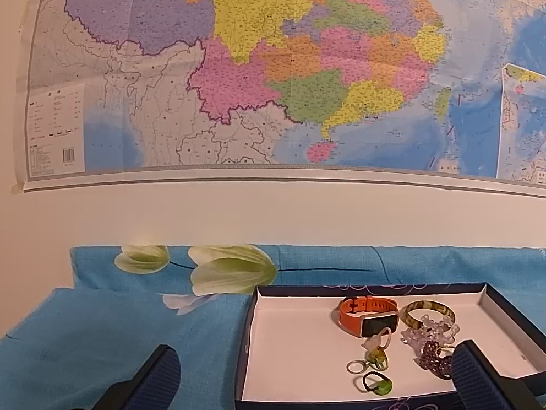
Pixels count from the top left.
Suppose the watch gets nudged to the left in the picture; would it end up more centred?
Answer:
yes
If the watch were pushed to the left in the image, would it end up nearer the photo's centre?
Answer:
yes
